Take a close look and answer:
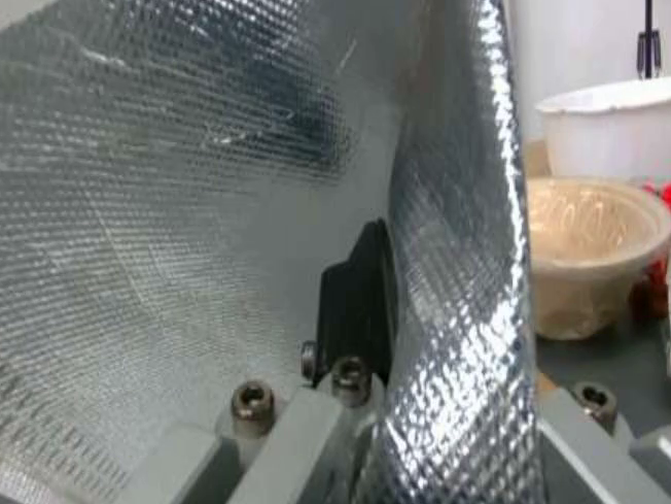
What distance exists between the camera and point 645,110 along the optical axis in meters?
0.554

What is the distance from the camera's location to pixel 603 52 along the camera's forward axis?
1053 millimetres

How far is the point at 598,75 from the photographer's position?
107.6 cm

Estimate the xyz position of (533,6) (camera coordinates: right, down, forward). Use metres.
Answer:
(0.508, -0.470, 1.251)

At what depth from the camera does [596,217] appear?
398 mm

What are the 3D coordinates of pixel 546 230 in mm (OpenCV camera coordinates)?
(188, -14, 438)

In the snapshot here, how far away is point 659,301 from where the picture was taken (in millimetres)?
354

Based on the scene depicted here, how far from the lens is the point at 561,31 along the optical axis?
3.847 feet

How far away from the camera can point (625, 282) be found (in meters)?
0.321

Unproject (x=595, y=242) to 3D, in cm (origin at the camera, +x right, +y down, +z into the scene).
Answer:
(20.7, -0.5, 39.1)

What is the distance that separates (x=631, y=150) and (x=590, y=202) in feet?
0.738

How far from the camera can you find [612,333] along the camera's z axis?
0.360 meters

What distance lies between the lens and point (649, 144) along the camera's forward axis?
1.863 feet
